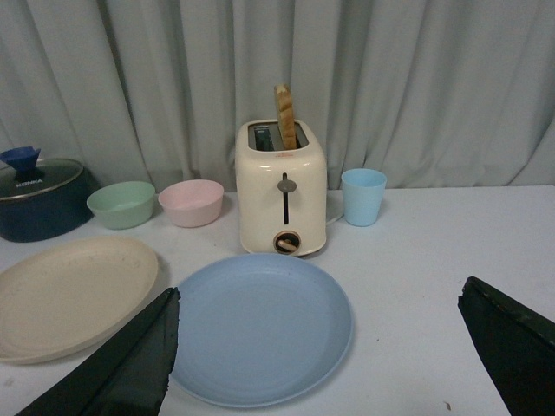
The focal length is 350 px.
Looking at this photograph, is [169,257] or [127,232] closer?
[169,257]

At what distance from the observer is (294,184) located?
1.477ft

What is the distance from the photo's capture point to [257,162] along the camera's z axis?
0.47m

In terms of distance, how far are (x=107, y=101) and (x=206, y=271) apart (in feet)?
1.22

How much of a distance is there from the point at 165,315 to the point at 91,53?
61.5 cm

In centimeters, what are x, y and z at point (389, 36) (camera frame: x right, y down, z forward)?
(17.9, -28.1, 54.9)

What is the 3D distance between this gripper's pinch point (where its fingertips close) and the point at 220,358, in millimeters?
317

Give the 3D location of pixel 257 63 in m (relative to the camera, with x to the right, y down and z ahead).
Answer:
(-0.034, -0.253, 0.585)

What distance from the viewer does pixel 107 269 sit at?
514mm

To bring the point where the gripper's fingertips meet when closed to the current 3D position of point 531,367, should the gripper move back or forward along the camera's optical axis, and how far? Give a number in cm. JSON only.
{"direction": "back", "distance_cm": 2.8}

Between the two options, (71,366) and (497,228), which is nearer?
(71,366)

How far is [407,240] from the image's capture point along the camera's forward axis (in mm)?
575

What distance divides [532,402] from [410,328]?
1.220 feet

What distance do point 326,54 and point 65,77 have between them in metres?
0.44

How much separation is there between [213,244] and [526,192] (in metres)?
0.64

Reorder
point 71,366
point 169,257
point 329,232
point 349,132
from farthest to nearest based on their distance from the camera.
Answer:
point 349,132
point 329,232
point 169,257
point 71,366

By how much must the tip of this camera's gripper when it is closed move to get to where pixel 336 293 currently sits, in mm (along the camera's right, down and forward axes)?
(66, 79, 333)

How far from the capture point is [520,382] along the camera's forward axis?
0.08m

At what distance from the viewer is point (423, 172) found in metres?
0.71

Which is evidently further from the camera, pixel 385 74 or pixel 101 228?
pixel 101 228

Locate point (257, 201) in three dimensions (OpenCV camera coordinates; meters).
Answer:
(-0.029, -0.015, 0.478)

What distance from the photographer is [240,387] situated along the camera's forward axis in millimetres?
347

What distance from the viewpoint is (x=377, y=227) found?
610mm

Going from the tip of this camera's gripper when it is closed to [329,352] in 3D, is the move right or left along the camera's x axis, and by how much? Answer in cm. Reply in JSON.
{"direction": "right", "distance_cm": 4.8}

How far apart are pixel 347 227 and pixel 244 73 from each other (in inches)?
12.60

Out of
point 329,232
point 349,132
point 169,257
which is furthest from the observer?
point 349,132

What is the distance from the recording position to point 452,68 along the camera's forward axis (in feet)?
1.94
